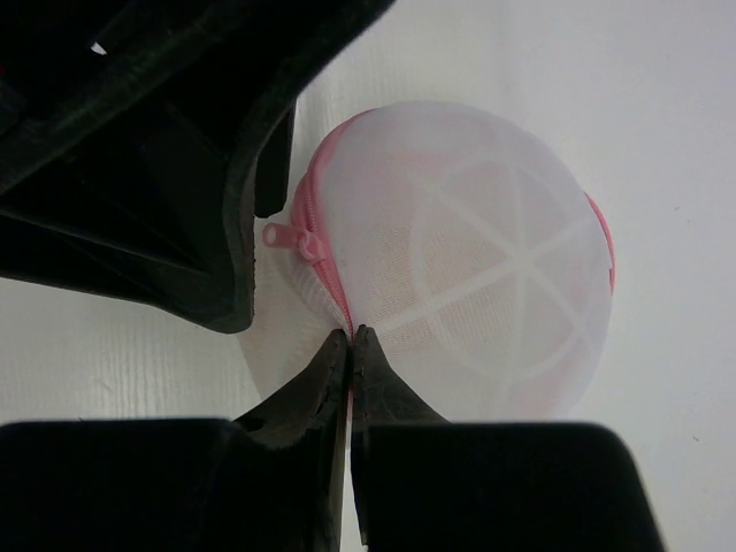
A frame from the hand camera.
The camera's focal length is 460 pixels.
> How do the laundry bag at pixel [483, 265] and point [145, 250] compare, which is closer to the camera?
point [145, 250]
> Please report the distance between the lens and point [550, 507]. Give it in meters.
approx. 0.030 meters
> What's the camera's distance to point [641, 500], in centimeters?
approx. 3.1 centimeters
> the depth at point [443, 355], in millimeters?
approx. 160 millimeters
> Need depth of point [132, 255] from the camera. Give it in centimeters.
approx. 11.2 centimeters
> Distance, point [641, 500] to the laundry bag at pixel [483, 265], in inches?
approx. 5.5 inches
